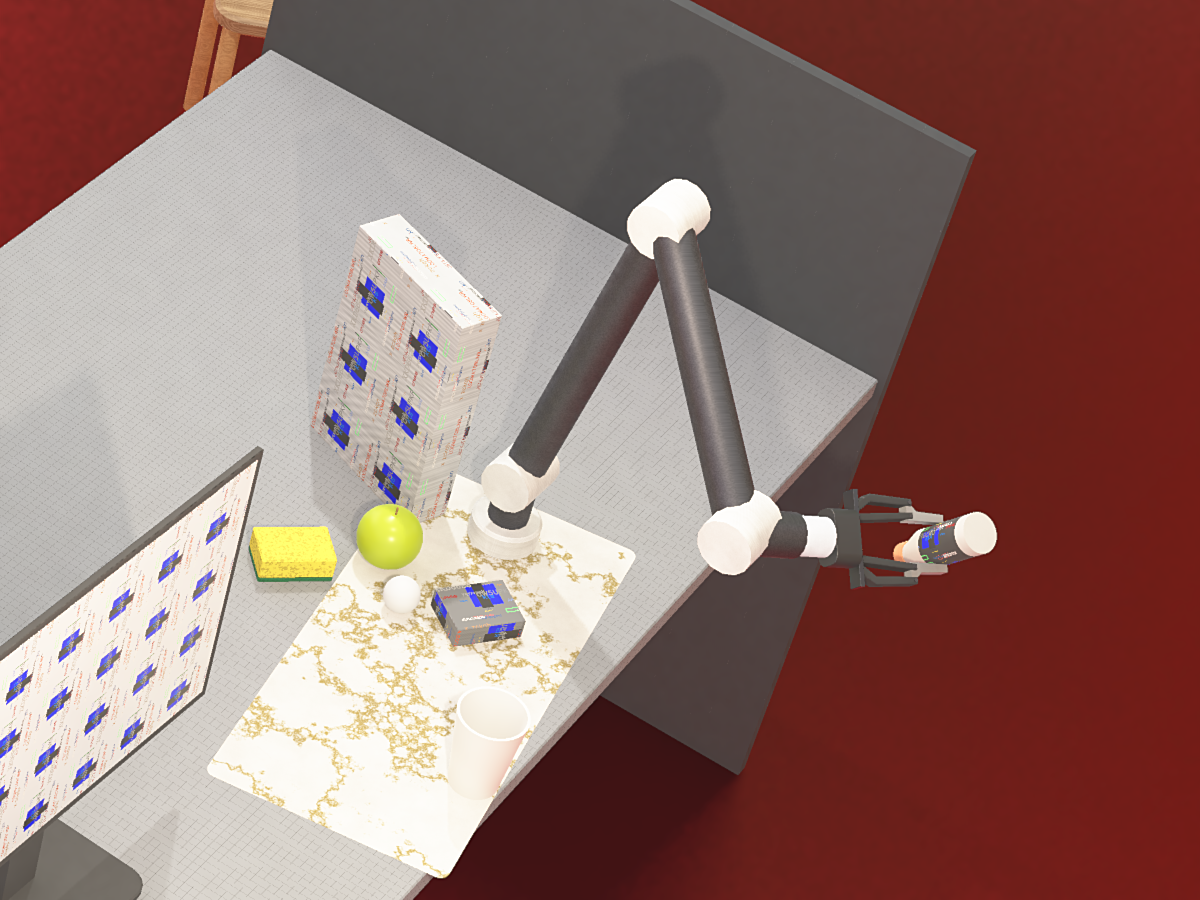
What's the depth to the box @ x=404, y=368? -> 437 centimetres
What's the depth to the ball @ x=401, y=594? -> 431 centimetres
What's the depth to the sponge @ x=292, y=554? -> 432 centimetres
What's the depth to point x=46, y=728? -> 369 centimetres
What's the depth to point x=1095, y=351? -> 630 centimetres
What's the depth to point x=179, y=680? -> 394 centimetres
